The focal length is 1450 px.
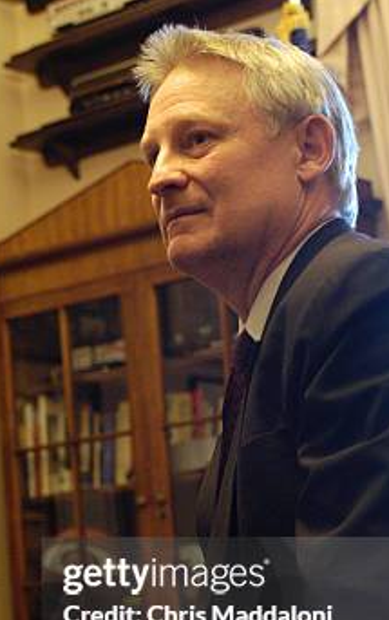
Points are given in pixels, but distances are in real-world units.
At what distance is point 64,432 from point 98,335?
36 cm

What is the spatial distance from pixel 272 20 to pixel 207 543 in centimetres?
354

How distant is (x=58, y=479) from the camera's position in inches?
191

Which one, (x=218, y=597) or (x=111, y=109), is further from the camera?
(x=111, y=109)

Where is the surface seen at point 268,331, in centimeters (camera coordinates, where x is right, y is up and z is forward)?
(8, -2, 155)

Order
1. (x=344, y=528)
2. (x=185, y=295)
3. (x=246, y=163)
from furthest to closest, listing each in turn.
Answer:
(x=185, y=295)
(x=246, y=163)
(x=344, y=528)

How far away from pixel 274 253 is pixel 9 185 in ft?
13.3

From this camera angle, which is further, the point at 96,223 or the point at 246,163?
the point at 96,223

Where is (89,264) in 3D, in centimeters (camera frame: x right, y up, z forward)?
(-35, 15, 481)

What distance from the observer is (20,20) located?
5813mm

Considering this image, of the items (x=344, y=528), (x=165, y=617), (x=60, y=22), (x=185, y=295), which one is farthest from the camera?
(x=60, y=22)

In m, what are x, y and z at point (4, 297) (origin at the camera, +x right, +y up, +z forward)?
(-0.66, 0.04, 5.07)

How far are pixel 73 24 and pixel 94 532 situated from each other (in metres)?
1.92

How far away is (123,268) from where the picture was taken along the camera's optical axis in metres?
4.70

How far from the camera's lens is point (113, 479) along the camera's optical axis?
469cm

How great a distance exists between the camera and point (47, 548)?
4.94 meters

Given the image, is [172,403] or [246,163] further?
[172,403]

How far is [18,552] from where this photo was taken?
4924 millimetres

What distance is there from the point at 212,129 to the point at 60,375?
3.25 metres

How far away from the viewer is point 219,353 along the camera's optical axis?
443cm

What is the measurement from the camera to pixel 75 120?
533 centimetres

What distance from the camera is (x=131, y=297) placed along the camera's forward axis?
467 centimetres

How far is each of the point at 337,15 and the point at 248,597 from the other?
316 centimetres
